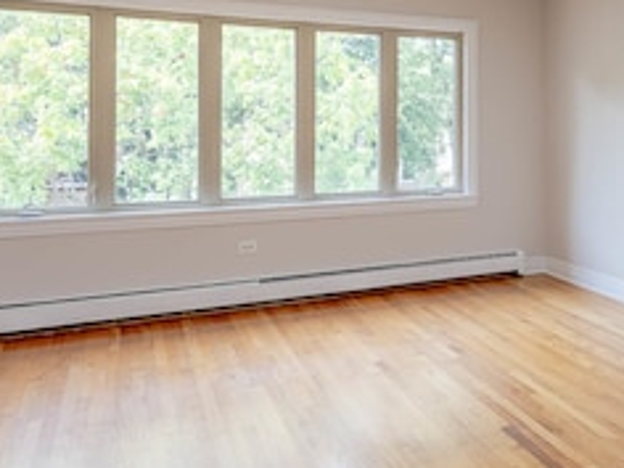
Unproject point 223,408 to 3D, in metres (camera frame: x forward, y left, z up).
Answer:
(3.54, 0.34, -0.75)

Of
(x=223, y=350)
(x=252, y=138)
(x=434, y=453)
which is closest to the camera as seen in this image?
(x=434, y=453)

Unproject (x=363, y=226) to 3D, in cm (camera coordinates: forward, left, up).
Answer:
(538, -42, 8)

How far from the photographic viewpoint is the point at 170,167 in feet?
16.6

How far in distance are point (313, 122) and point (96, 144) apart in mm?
1399

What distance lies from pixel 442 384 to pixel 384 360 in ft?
1.54

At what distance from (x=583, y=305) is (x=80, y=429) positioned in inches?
122

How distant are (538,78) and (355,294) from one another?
7.59 feet

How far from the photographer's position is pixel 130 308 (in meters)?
5.01

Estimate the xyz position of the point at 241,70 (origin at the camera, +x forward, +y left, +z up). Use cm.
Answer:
(506, 46, 117)

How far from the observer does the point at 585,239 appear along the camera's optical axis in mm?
5227

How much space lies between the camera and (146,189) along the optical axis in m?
5.04

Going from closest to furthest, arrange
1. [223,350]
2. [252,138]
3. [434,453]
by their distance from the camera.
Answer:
[434,453]
[223,350]
[252,138]

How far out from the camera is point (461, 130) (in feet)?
18.2

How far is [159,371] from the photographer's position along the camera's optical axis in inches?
161

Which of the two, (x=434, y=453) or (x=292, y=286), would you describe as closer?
(x=434, y=453)

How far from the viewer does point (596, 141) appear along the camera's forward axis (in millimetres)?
4964

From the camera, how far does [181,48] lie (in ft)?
16.2

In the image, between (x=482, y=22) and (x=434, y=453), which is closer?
(x=434, y=453)

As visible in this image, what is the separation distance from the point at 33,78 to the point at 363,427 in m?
3.06

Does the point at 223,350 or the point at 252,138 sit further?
the point at 252,138

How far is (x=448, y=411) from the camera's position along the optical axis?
3.27 meters

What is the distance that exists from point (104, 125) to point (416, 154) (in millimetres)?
2205
